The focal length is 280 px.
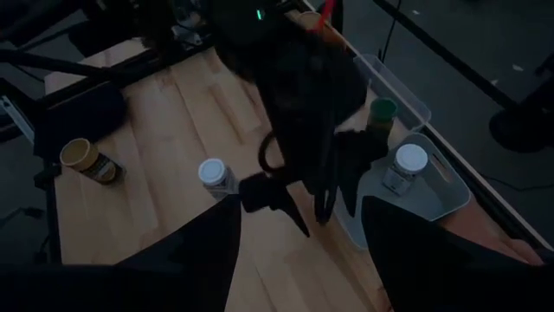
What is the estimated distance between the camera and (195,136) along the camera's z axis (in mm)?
632

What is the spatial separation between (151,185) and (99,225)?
124 millimetres

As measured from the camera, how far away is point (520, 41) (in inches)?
64.91

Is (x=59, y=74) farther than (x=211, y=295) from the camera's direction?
Yes

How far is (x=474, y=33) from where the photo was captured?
172.6 cm

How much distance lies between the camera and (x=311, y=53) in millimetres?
244

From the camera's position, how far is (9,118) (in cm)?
69.5

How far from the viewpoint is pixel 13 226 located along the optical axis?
5.159 ft

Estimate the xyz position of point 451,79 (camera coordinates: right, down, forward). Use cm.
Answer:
(97.7, -45.0, 159.8)

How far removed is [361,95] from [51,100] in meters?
0.81

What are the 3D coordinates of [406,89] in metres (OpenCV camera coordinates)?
(0.236, -0.128, 0.525)

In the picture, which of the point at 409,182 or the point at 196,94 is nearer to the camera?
the point at 409,182

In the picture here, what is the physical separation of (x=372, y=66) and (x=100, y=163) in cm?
57.7

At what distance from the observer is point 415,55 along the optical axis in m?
1.71

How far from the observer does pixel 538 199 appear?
1.25 m

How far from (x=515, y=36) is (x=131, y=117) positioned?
2121 mm

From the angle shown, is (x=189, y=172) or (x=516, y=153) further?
(x=516, y=153)
